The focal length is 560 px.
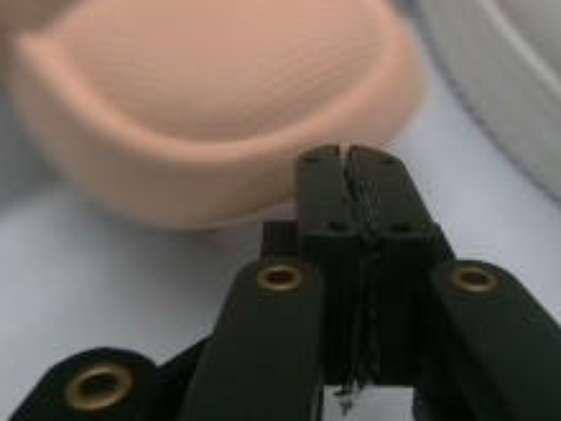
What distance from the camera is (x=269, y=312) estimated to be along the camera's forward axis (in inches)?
2.72

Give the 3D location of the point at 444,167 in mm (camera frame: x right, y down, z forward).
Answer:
(50, -13, 164)

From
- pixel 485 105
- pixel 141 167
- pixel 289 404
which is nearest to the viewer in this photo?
pixel 289 404

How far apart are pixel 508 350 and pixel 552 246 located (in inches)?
4.11

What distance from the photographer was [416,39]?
0.620 ft

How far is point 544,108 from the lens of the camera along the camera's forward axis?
145 millimetres

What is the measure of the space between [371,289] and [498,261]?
0.268 ft

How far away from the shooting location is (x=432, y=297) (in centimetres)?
7.3

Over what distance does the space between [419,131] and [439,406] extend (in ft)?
0.359

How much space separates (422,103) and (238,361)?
13.4 centimetres

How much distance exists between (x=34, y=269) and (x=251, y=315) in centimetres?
9.7

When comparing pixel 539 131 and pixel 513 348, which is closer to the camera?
pixel 513 348

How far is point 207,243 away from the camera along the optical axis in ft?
0.492

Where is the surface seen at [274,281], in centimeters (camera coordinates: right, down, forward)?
(-0.1, 1.0, 7.7)

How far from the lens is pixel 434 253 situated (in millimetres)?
81

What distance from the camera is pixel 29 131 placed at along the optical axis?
0.543 ft

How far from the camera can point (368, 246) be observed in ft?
0.268

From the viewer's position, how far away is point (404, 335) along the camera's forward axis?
0.082 metres

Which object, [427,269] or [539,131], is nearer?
[427,269]

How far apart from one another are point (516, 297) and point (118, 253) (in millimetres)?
106

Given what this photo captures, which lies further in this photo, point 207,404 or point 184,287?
point 184,287

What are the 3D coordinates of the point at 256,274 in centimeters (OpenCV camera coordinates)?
(-0.3, 0.9, 7.7)

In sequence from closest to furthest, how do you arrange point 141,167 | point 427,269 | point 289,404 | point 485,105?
1. point 289,404
2. point 427,269
3. point 141,167
4. point 485,105
